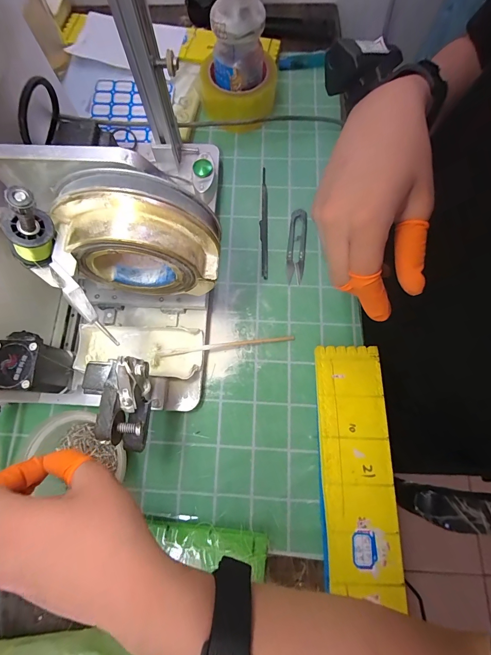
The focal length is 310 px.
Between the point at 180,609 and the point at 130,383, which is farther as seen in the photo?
the point at 130,383

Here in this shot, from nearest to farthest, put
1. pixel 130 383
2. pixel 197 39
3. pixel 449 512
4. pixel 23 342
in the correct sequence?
pixel 130 383 < pixel 23 342 < pixel 449 512 < pixel 197 39

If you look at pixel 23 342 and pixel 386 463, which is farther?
pixel 386 463

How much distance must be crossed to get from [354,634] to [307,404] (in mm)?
181

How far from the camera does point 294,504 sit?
12.54 inches

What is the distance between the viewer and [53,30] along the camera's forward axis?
0.459 m

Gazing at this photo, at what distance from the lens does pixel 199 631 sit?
166mm

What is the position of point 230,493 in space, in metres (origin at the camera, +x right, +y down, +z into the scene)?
(-0.017, 0.172, 0.319)

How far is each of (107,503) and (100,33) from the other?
0.632m

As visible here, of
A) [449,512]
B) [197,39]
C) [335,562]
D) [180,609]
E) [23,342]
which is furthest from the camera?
[197,39]

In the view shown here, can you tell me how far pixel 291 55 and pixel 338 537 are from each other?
2.055 feet

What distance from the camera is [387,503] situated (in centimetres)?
29.8

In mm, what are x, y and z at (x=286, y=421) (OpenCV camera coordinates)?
(44, 103, 339)

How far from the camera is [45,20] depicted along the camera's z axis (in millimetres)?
441

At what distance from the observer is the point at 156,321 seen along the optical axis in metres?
0.343

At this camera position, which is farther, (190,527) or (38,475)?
(190,527)

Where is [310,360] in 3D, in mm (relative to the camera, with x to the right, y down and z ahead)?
(75, 38, 358)

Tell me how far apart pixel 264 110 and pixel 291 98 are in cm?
6.4

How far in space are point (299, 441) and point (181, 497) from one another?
0.137m

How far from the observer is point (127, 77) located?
431 millimetres

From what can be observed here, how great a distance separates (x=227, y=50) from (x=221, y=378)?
38.3 centimetres

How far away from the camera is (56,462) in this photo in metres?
0.234

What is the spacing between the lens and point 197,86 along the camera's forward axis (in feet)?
1.426
